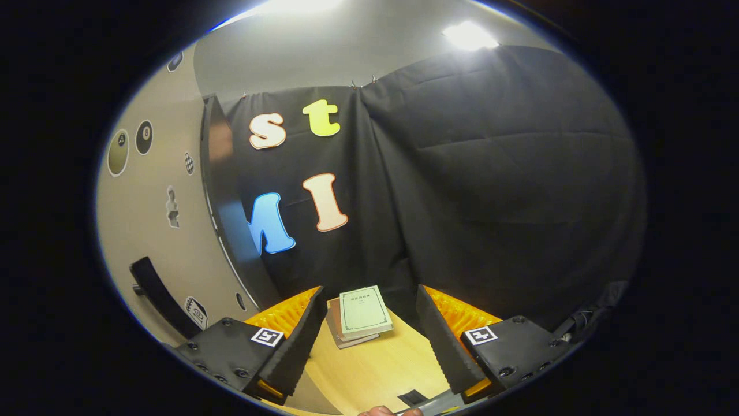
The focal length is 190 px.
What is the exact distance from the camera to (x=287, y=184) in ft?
2.692

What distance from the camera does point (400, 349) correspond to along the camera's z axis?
454 millimetres

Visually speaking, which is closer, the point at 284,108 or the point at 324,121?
the point at 284,108

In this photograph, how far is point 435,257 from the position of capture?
82.3 centimetres

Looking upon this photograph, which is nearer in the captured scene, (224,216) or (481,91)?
(224,216)

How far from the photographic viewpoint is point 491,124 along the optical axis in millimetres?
529

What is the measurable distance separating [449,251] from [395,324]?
17.04 inches

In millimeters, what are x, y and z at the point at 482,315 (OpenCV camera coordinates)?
(71, 74, 84)

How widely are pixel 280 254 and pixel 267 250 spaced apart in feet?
0.227

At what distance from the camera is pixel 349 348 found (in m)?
0.493

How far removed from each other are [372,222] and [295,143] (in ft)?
2.087

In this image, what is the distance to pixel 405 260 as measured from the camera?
975 millimetres

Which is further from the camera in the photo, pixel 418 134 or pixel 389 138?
pixel 389 138

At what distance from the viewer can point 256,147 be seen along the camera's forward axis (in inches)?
28.36

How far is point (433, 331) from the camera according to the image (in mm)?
92

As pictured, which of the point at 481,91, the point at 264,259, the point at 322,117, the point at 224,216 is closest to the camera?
the point at 224,216

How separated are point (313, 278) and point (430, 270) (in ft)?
1.952

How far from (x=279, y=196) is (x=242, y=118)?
53.0cm

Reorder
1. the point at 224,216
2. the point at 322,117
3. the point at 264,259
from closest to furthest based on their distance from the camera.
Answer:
1. the point at 224,216
2. the point at 264,259
3. the point at 322,117

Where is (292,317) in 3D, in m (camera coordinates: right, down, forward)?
(-0.050, 0.076, 0.093)

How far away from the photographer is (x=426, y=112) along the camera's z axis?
718mm

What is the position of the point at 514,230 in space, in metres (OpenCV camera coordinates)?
(0.548, 0.078, 0.542)

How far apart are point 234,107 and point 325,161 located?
0.656 m
